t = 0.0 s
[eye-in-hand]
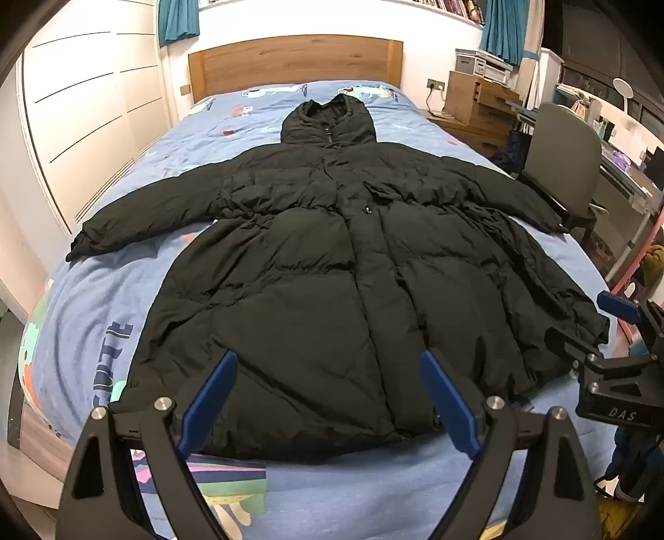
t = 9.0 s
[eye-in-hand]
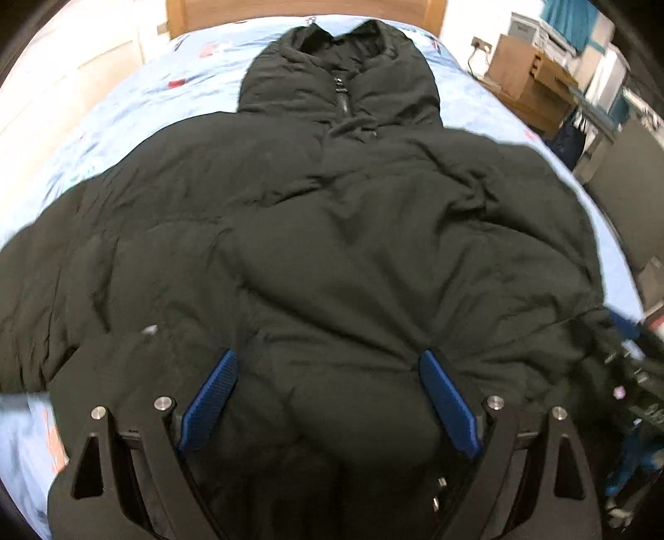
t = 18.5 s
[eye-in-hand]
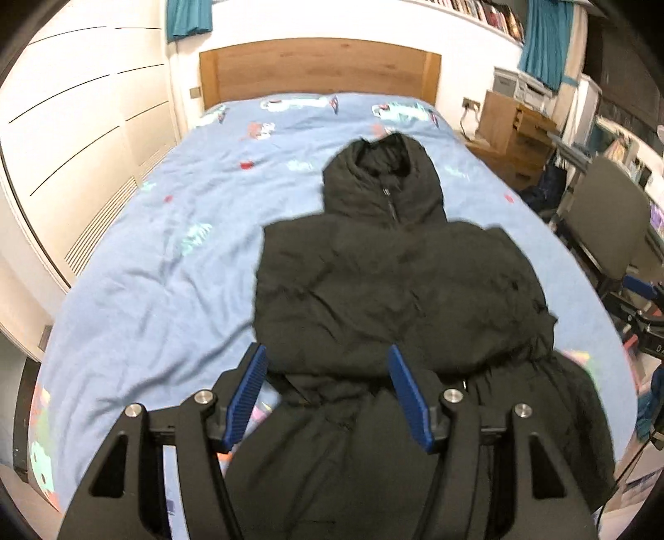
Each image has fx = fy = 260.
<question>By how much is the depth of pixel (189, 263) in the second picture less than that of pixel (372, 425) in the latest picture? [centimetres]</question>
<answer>9.7</answer>
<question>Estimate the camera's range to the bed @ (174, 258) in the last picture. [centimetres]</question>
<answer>43.1</answer>
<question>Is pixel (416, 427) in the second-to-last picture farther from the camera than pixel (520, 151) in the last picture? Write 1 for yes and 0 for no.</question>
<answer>0</answer>
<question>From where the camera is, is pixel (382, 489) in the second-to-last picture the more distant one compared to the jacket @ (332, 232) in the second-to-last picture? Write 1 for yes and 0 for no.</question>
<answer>0</answer>
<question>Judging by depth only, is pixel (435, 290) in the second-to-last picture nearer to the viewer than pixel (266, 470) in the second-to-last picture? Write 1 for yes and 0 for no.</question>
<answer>0</answer>
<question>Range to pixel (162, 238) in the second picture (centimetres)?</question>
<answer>14.2</answer>
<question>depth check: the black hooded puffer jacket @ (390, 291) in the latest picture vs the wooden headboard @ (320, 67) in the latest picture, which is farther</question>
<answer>wooden headboard</answer>
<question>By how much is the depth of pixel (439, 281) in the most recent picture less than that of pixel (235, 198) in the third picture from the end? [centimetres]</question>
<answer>8.3</answer>
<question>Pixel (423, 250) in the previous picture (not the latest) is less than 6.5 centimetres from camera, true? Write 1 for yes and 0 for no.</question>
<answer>0</answer>
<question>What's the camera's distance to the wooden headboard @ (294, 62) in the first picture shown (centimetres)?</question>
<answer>129.5</answer>
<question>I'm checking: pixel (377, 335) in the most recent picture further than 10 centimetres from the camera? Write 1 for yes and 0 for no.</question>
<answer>1</answer>
